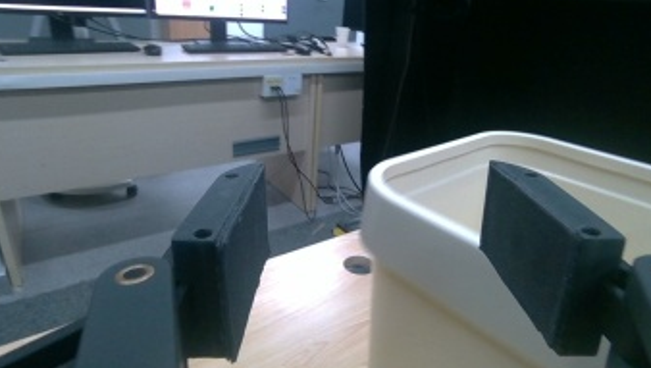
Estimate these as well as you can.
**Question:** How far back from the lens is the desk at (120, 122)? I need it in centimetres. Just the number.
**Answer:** 137.4

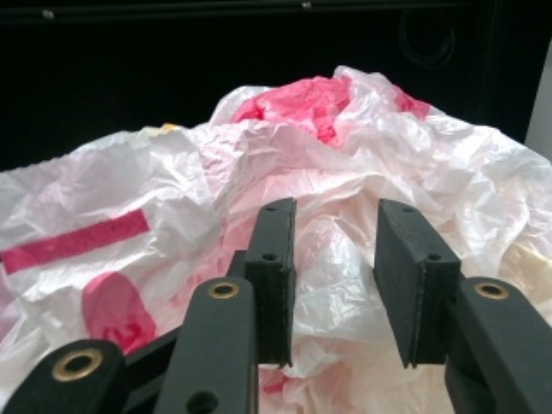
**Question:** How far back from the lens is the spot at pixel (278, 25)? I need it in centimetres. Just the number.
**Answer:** 116.2

